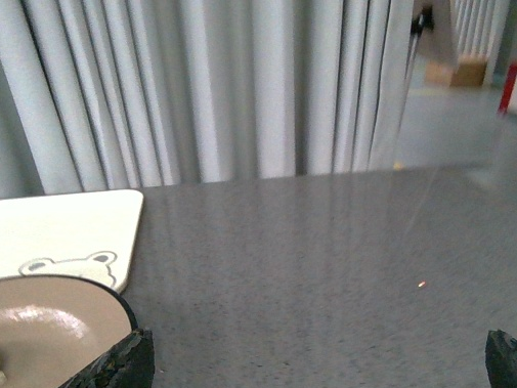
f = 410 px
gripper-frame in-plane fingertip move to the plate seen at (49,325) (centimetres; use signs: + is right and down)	[-19.2, 14.5]
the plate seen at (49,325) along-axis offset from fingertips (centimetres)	17.5
